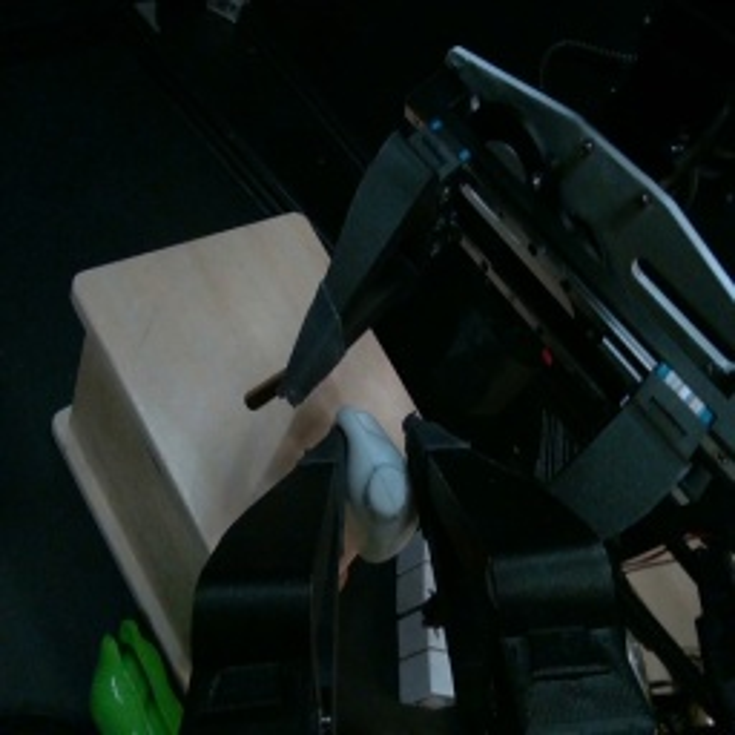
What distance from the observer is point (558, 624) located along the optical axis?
0.071 m

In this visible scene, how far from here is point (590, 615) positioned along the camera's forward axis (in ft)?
0.234

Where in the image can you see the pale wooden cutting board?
(188,374)
